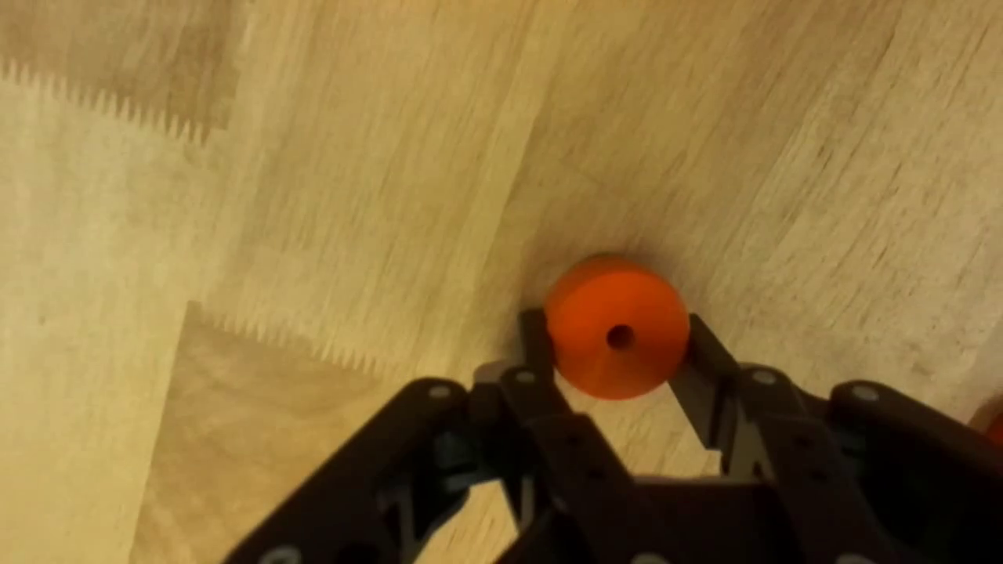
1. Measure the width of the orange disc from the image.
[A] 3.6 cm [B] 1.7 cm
[A] 3.6 cm
